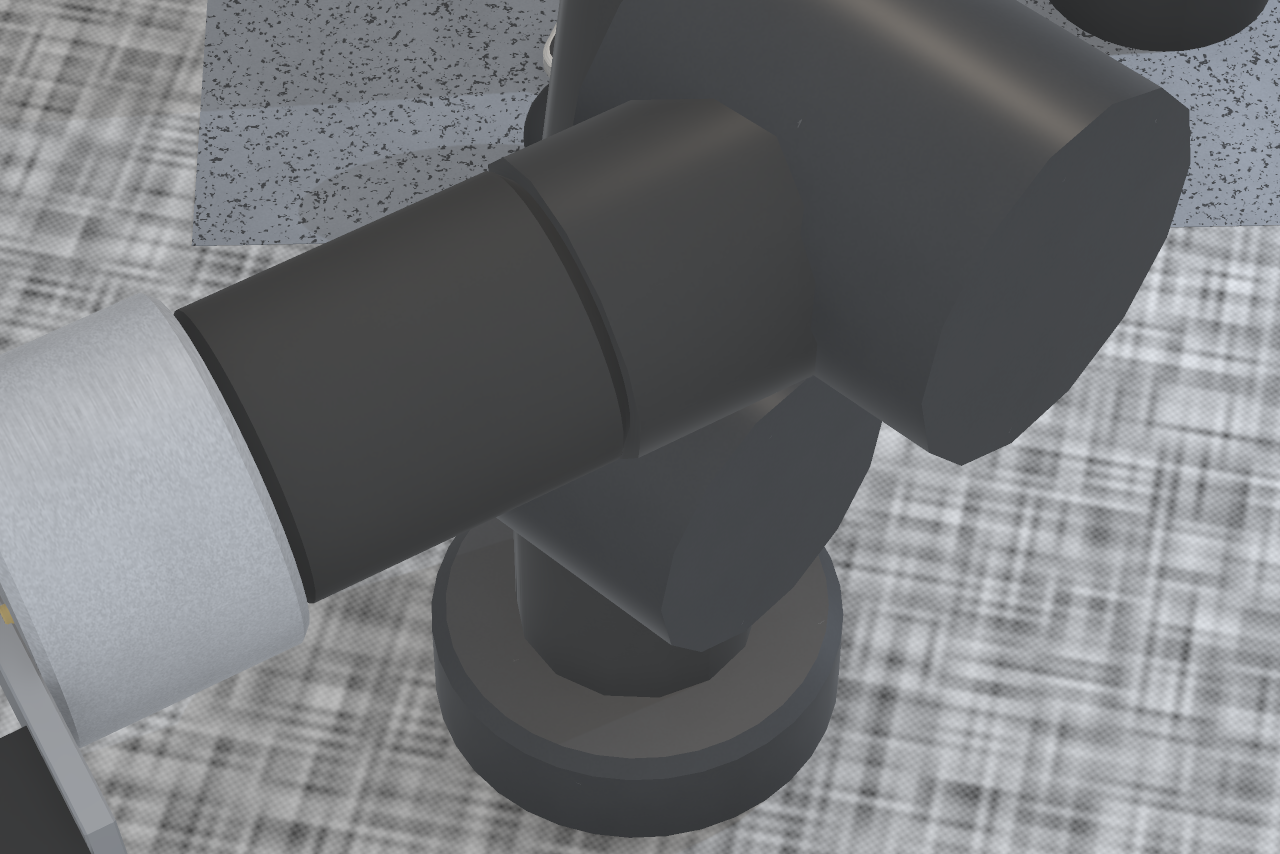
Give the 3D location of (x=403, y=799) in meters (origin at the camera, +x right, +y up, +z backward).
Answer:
(-0.063, -0.099, -0.991)

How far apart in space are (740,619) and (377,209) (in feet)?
0.813

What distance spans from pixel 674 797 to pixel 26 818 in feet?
1.088

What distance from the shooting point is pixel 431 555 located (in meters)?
1.043

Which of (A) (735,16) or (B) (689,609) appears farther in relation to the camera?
(B) (689,609)

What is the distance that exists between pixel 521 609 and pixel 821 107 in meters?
0.309

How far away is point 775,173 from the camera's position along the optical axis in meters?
0.698

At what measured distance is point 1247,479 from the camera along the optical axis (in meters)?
1.061

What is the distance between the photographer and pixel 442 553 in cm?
104.3

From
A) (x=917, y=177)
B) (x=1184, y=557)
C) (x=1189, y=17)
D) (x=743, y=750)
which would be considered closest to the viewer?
(x=917, y=177)

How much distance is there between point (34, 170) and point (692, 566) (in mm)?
333

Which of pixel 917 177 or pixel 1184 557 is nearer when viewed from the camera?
pixel 917 177

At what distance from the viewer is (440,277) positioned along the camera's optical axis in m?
0.687

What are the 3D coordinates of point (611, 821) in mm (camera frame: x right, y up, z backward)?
(-7, -103, -974)

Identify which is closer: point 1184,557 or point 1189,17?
point 1184,557

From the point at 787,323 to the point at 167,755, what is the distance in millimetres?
351

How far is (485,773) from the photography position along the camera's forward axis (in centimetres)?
98.7

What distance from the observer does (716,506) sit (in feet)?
2.896

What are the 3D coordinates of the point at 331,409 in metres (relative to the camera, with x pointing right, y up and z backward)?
(-0.056, 0.003, -0.677)

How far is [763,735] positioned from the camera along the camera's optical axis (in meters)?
0.965

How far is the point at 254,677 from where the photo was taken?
3.334 feet

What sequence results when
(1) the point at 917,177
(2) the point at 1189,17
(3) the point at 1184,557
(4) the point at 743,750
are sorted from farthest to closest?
(2) the point at 1189,17, (3) the point at 1184,557, (4) the point at 743,750, (1) the point at 917,177

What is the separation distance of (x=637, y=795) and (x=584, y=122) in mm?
294
